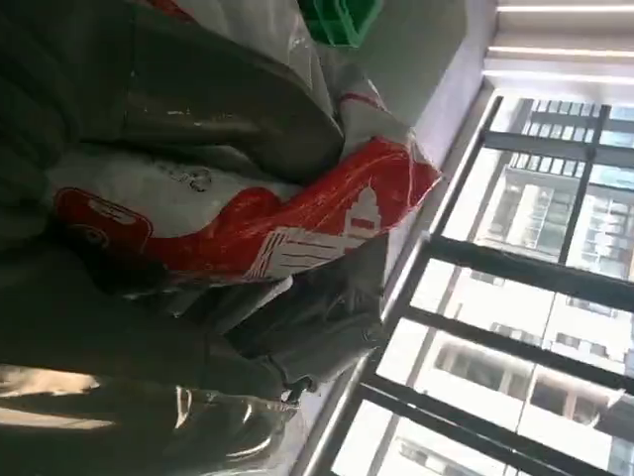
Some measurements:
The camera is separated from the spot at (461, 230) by 120.9 in.
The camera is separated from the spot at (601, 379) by 92.1 in.
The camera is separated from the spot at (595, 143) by 113.9 in.
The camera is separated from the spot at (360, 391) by 106.3 in.
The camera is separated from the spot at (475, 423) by 95.1 in.
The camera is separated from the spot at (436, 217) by 116.7 in.
